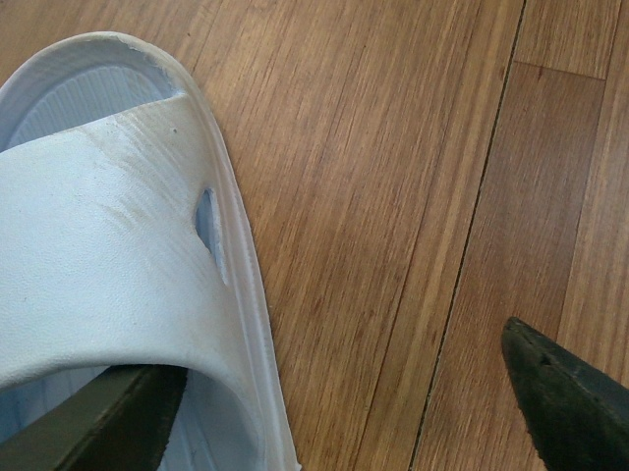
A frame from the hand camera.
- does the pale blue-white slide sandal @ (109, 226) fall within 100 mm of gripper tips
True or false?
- True.
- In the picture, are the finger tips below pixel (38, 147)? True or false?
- True.
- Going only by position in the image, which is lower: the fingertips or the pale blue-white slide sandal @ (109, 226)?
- The fingertips.
